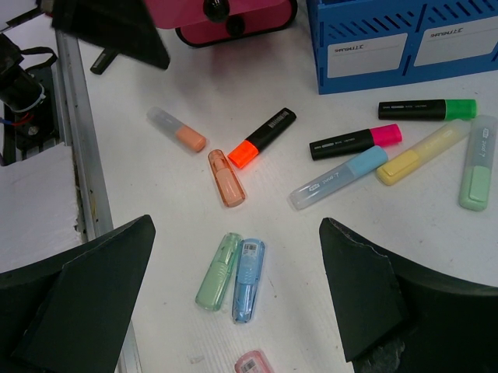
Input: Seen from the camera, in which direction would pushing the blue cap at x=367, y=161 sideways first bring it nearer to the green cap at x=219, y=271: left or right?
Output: Left
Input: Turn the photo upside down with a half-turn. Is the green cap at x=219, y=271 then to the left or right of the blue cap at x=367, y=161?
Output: Right
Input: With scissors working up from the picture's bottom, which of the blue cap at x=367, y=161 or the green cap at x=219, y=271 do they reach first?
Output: The green cap
